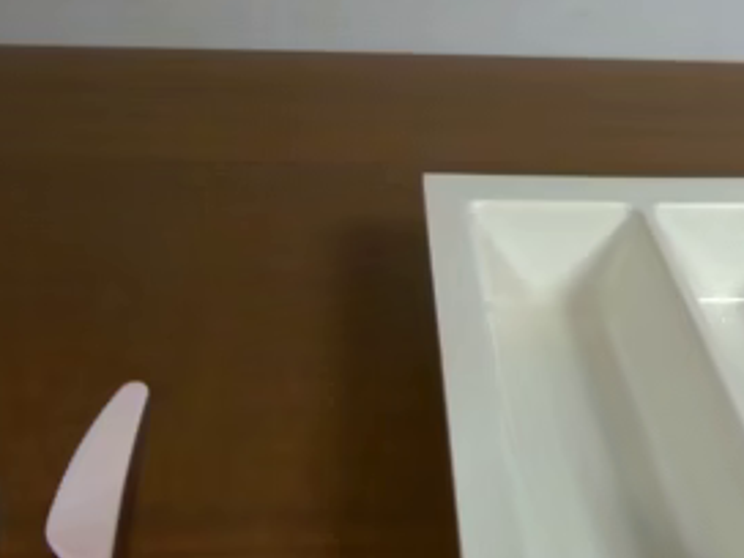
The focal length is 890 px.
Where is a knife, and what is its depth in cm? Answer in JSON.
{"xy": [94, 485], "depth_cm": 29.0}
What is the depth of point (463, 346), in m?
0.300
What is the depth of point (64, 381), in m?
0.333
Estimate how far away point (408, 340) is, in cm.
36.2
